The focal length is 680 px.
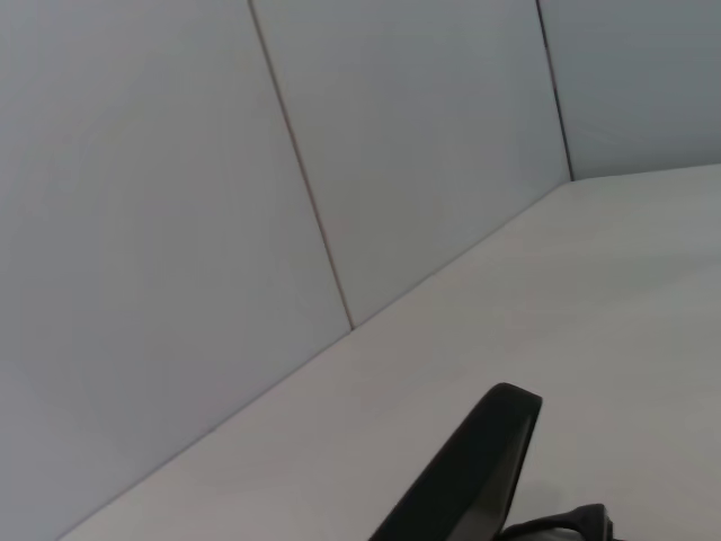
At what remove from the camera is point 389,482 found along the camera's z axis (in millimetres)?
338

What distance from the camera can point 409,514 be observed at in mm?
189

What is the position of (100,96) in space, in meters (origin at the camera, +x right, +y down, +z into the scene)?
(-0.140, -0.099, 0.384)

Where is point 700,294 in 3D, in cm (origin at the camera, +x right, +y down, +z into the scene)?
(21.6, 1.3, 43.1)

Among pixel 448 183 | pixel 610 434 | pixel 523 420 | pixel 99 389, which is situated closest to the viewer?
pixel 523 420

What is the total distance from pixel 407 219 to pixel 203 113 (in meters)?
0.209

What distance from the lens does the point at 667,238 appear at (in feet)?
1.753

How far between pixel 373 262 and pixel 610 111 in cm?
35.0

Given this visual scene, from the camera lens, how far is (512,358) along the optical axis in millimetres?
421

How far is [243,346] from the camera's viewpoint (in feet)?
1.515

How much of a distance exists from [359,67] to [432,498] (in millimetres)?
406

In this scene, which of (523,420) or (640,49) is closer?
(523,420)

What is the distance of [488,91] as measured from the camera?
65.8 centimetres

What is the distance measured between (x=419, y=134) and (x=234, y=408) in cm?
27.9

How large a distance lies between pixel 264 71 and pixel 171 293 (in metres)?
0.163

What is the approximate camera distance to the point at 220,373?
1.474 ft

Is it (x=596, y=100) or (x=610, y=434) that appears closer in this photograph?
(x=610, y=434)

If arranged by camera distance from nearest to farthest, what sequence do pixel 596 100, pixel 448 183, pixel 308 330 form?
pixel 308 330
pixel 448 183
pixel 596 100

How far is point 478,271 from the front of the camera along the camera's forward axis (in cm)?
58.7

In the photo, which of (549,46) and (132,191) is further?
(549,46)

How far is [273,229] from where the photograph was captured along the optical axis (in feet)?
1.558

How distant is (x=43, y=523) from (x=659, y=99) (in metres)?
0.652

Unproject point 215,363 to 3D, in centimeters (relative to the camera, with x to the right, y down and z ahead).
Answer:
(-8.9, 5.8, 44.6)
